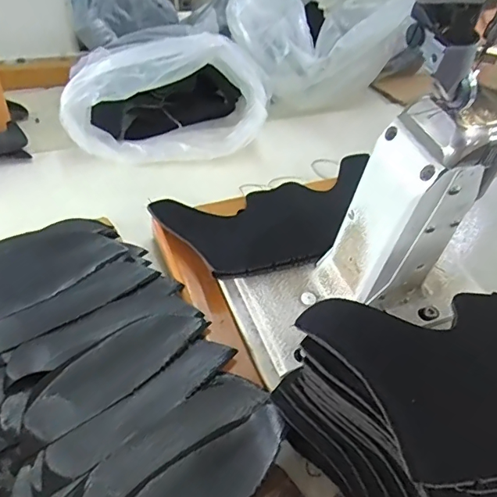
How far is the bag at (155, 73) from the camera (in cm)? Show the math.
Opposite edges: (59, 116), (264, 87)
Actual size ≈ 24.4 cm
Size in the image = √((264 − 59)² + (116 − 87)²) = 207 px
Focal length ≈ 480 px
Distance from the camera = focal length × actual size / size in the image = 480 × 24.4 / 207 = 56.6 cm
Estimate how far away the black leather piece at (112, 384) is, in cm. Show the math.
Opposite edges: (27, 430), (196, 317)
Actual size ≈ 14.1 cm
Size in the image = √((196 − 27)² + (430 − 317)²) = 203 px
Distance from the camera = focal length × actual size / size in the image = 480 × 14.1 / 203 = 33.3 cm
